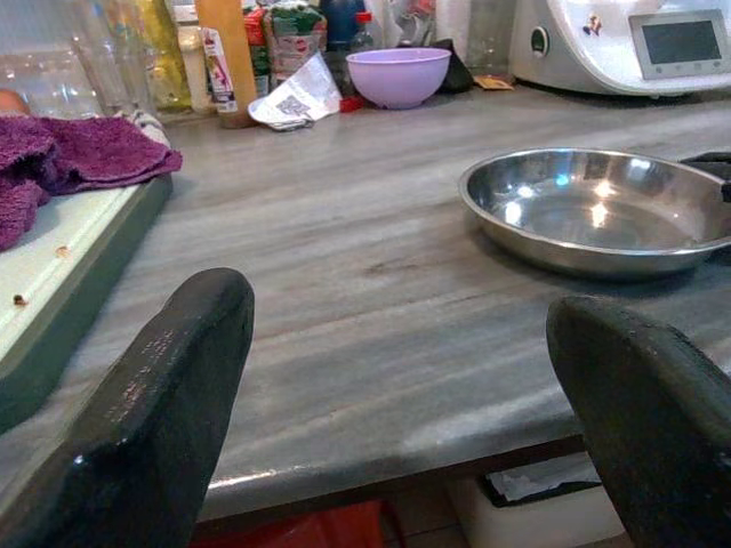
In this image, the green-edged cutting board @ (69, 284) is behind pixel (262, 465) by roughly 6.7 centimetres.
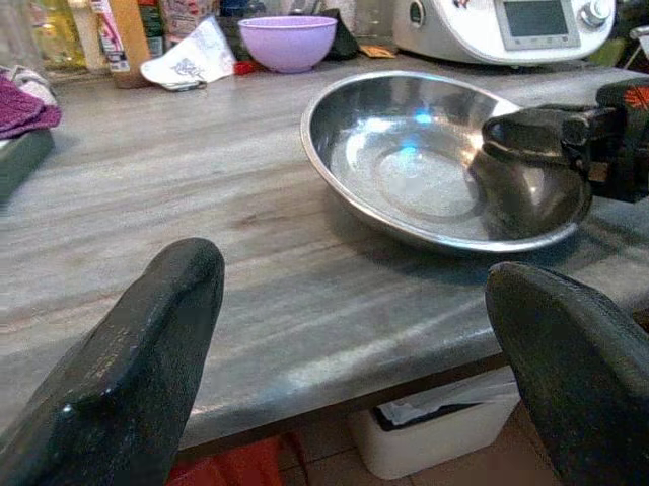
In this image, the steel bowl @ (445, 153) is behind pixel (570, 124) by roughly 6.8 centimetres.
